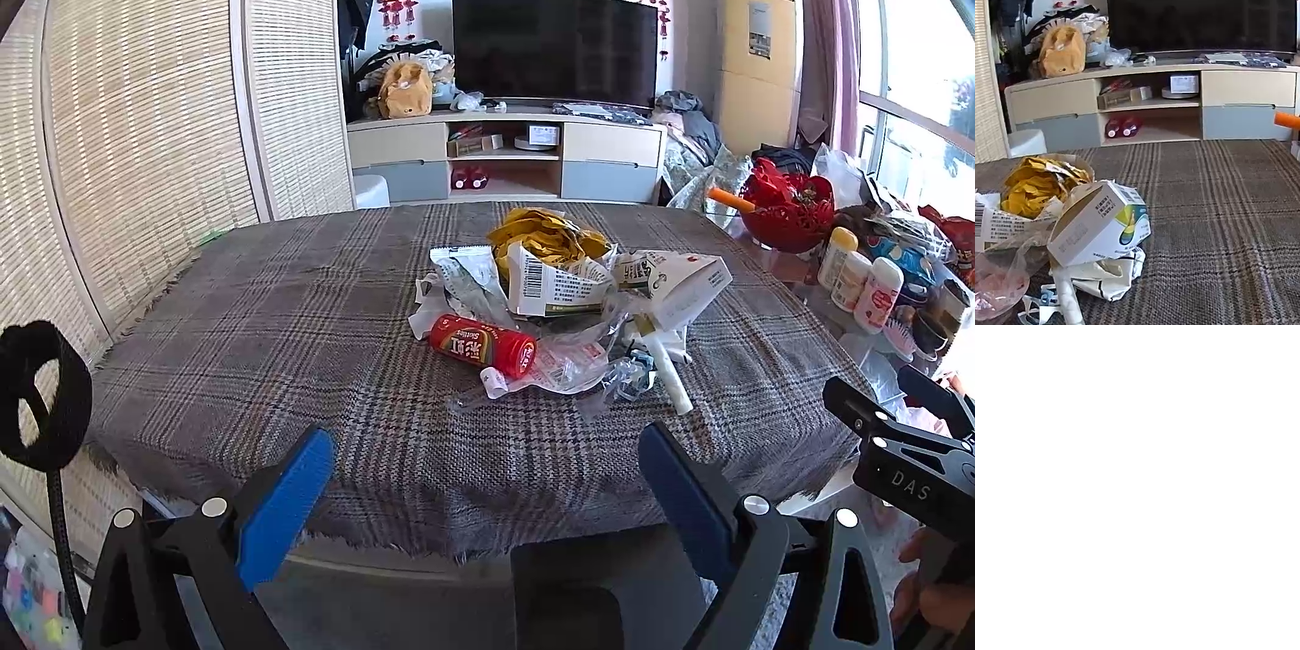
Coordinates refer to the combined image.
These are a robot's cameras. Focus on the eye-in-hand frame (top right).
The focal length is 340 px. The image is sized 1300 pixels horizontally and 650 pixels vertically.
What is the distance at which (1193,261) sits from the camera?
0.308 metres

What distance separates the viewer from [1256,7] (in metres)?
1.741

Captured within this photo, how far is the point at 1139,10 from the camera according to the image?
1.826 meters

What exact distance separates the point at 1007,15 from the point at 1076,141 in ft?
3.075

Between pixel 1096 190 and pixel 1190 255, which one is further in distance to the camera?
pixel 1190 255

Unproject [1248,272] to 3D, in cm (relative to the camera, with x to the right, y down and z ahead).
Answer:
(9.9, 9.6, 27.9)

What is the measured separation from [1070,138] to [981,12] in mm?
818

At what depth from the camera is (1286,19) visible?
1740 millimetres

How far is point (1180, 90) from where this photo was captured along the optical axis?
164.0 centimetres

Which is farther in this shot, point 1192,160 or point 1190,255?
point 1192,160

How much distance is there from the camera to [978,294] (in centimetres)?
26.2

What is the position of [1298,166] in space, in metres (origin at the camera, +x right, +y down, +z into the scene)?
(0.246, -0.002, 0.485)

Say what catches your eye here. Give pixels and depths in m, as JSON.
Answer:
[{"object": "carton", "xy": [1098, 225], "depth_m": 0.237}, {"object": "roll", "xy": [1073, 317], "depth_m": 0.230}]

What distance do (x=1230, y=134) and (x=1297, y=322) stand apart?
1472mm

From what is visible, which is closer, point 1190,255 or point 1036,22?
point 1190,255

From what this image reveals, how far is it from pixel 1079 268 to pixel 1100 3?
80.31 inches

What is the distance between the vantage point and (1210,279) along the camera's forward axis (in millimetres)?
279

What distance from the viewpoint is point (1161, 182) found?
0.488 meters
